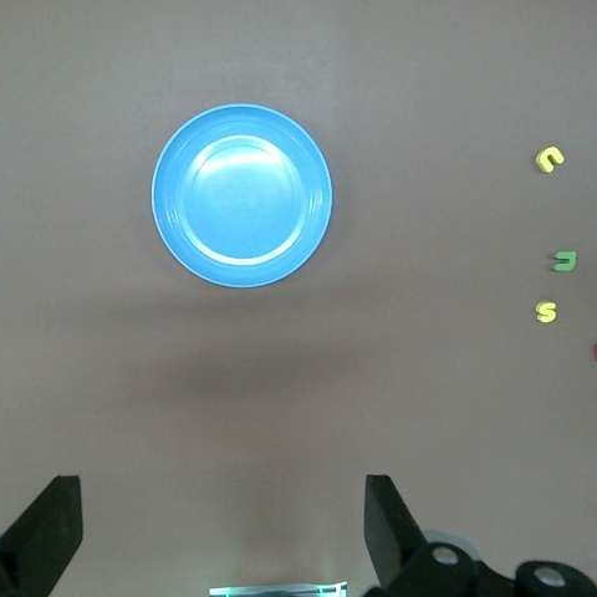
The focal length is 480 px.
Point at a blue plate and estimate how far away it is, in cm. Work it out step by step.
Position in the image: (241, 183)
Edges: (241, 105), (241, 286)
Apparent span = 286 - 105 = 181 px
Actual span ≈ 19.6 cm
Distance = focal length × actual span / apparent span = 480 × 19.6 / 181 = 52.0 cm
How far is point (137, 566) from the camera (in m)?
0.653
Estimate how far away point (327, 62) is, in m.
0.520
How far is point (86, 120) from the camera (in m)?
0.527
